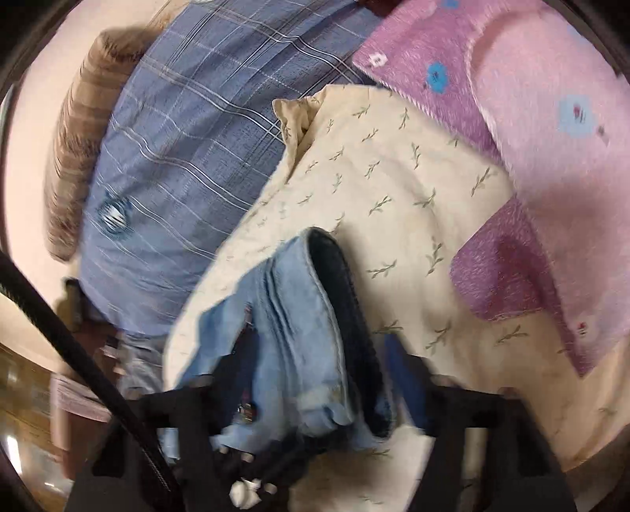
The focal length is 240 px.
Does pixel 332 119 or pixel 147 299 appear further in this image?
pixel 147 299

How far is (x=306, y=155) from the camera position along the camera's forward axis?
31.7 centimetres

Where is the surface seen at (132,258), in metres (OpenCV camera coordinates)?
(-0.493, -0.030, 0.504)

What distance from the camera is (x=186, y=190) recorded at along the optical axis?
41.1 centimetres

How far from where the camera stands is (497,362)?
10.5cm

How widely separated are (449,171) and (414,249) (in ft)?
0.217

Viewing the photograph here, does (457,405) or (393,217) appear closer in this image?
(457,405)

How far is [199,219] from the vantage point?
0.450 metres

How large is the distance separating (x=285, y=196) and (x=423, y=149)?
21.3 centimetres

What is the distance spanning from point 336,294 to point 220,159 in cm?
35.1

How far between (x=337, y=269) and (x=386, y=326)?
55mm

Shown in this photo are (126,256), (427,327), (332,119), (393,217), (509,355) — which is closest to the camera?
(509,355)

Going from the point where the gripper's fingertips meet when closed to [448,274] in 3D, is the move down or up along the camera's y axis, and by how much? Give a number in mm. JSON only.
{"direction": "up", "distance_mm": 34}

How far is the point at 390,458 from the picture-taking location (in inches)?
5.17

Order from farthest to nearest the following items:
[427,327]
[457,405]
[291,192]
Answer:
[291,192] → [427,327] → [457,405]

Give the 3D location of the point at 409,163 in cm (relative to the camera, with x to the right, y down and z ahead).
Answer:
(7.7, -9.0, 18.3)

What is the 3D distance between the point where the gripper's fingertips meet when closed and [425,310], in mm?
71

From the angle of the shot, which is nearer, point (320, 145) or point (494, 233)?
point (494, 233)

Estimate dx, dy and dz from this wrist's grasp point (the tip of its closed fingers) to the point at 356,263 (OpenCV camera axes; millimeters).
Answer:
(30, -42, 76)

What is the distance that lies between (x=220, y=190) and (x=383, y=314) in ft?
1.258

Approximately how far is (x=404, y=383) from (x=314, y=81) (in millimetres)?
388

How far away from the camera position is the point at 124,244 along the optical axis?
18.83 inches

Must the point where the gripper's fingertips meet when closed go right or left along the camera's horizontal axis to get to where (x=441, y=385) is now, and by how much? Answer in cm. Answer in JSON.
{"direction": "right", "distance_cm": 4.4}

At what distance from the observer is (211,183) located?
406 millimetres

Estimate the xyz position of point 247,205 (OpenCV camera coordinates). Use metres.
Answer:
(-0.137, -0.122, 0.440)

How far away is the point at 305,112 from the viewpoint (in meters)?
0.285

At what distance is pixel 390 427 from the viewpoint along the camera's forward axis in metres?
0.135
